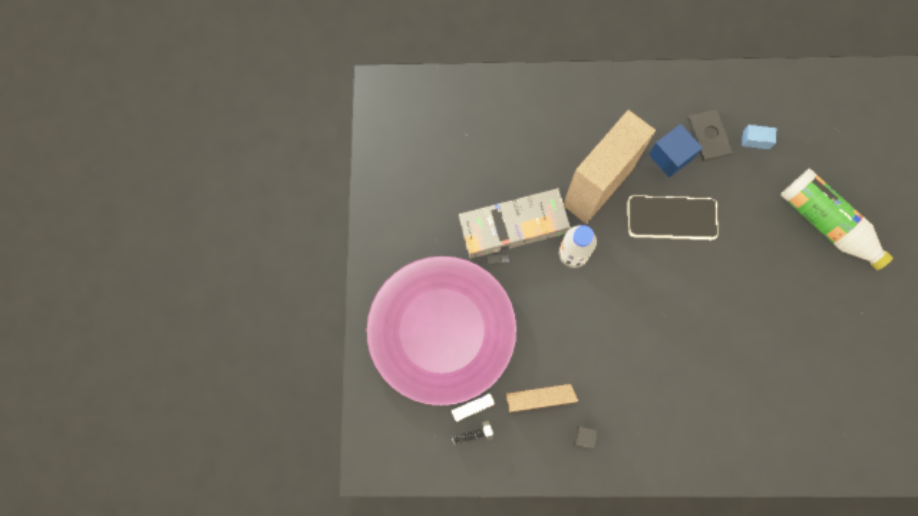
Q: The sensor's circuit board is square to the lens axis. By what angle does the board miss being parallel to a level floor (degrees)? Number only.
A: 13
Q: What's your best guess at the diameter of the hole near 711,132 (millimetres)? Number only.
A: 25
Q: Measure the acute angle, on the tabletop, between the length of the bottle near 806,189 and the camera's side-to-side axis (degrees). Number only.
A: 48
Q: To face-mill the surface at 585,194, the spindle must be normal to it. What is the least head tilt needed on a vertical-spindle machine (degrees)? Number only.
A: 90
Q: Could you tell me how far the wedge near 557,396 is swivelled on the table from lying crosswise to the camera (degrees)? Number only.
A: 8
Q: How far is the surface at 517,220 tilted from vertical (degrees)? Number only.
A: 90
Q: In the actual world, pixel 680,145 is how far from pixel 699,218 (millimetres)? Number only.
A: 126
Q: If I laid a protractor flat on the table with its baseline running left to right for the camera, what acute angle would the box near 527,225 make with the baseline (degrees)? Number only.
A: 15
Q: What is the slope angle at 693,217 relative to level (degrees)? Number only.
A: 0
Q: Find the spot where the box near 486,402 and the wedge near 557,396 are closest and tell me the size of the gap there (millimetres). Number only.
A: 22
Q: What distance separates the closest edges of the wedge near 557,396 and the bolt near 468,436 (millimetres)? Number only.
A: 35
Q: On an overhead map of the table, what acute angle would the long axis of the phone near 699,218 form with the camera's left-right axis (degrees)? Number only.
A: 3
